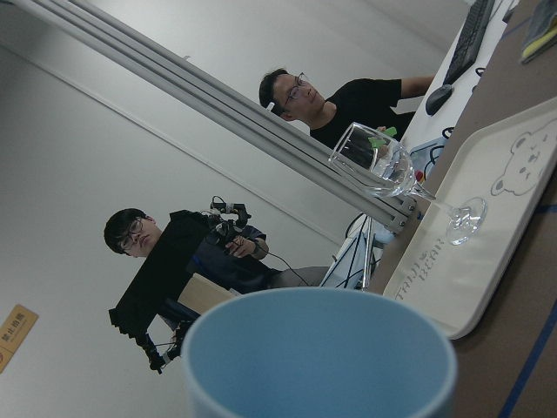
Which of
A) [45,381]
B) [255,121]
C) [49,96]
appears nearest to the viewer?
[255,121]

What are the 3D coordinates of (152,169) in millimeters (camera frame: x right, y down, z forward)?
(-814, -270, 2611)

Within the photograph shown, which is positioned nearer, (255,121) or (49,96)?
(255,121)

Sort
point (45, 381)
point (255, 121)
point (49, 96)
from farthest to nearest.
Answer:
1. point (49, 96)
2. point (45, 381)
3. point (255, 121)

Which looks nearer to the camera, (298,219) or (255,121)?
(255,121)

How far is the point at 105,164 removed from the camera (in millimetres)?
2578

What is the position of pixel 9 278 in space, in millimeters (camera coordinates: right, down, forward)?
(-1637, 406, 2446)

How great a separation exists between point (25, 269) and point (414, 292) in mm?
2584

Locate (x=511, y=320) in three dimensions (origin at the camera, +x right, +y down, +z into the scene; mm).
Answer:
(213, 101, 370)

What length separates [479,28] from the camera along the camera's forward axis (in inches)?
48.73

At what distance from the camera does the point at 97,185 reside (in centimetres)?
256.1

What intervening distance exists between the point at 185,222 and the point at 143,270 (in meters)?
0.197

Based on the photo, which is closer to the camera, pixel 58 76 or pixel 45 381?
pixel 45 381

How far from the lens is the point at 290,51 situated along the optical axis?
2.777 metres

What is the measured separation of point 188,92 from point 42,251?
226.1 cm

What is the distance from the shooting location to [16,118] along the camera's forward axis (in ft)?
8.321

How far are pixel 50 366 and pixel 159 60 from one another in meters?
2.413

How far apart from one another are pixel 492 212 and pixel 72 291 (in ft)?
8.384

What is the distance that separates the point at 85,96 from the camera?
259.8 centimetres

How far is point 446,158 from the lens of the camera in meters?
0.724

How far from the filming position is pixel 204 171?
2652mm

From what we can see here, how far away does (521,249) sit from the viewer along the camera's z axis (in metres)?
0.411

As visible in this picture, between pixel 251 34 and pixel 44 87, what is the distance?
1378 mm
